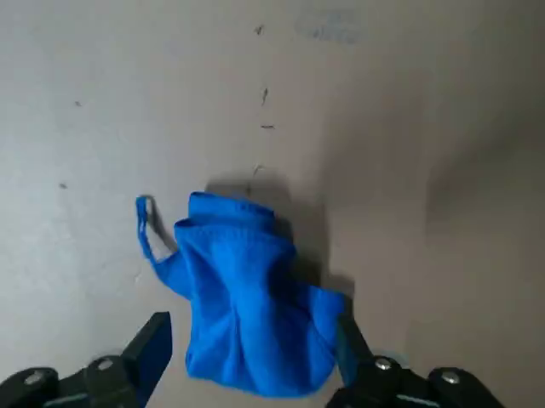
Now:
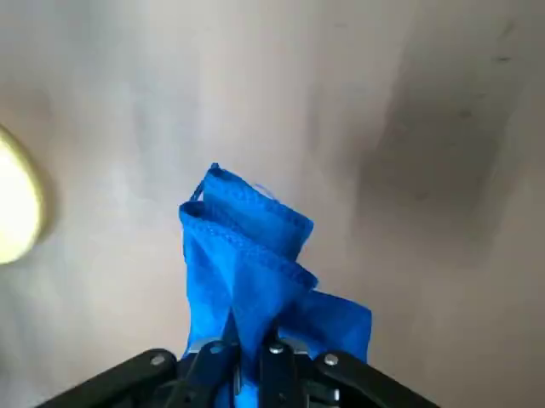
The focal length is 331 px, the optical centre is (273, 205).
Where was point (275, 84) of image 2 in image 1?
[8, 175]
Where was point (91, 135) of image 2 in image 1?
out of view
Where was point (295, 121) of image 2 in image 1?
[44, 217]
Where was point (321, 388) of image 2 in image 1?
on the gripper
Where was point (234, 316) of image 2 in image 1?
on the gripper
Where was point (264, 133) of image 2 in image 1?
[11, 233]
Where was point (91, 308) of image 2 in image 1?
out of view
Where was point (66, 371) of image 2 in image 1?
out of view
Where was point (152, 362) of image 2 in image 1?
on the gripper
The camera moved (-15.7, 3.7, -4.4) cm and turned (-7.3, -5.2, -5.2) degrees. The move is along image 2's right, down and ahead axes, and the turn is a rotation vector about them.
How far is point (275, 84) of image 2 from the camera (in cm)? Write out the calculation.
Same point in image 1: (8, 175)
Lens distortion: small
With the camera's turn undone = (8, 175) rotated by (7.3, 5.2, 5.2) degrees = (54, 113)
Parallax in x = 54 - 275 = -221 px
Pixels from centre = 54 - 273 = -219 px
Depth = (focal length · move right - pixels from centre · move ahead) / parallax = (331 · (-15.7) - (-219) · (-4.4)) / (-221) = (-5196.7 - 963.6) / (-221) = -6160.3 / (-221) = 27.9 cm
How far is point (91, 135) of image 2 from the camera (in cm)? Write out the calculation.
Same point in image 1: out of view, so can't triangulate
Depth by eye ≈ 31.5 cm
